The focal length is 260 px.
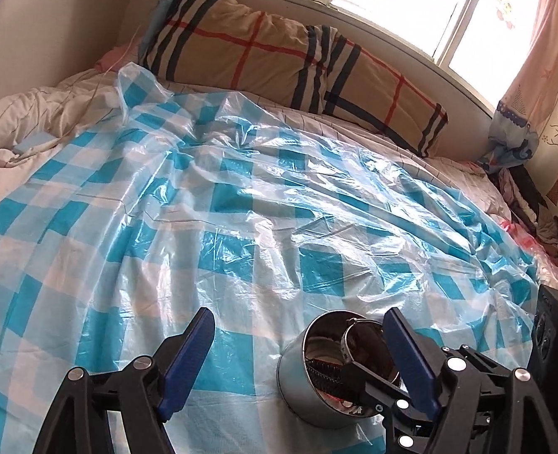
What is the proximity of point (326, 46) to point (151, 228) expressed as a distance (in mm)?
857

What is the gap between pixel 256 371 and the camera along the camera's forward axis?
18.5 cm

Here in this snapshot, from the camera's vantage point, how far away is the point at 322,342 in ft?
0.740

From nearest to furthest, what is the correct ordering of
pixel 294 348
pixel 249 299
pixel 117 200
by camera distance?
pixel 294 348, pixel 249 299, pixel 117 200

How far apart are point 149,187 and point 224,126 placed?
0.290 m

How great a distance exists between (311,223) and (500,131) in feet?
4.303

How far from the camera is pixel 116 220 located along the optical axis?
0.243 metres

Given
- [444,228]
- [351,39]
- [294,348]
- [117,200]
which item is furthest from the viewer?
[351,39]

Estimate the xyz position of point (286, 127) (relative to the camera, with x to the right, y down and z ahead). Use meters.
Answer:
(0.018, -0.272, 0.666)

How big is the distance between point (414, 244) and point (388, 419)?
34.4 centimetres

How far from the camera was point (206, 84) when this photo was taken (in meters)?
0.702

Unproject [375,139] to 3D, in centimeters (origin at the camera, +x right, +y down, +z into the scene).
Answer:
(30.9, -28.8, 76.4)

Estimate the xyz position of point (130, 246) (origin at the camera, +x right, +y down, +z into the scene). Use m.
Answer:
(-0.149, 0.017, 0.227)

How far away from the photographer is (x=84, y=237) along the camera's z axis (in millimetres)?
204

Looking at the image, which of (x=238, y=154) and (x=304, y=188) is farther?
(x=238, y=154)

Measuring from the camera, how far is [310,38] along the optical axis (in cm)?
70.6

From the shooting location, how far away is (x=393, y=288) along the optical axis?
0.291m

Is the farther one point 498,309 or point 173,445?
point 498,309

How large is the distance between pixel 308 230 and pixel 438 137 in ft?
3.275

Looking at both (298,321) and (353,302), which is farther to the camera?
(353,302)

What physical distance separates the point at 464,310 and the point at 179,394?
377 mm

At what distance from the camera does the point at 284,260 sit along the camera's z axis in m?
0.285

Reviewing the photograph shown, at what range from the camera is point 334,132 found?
2.379 feet
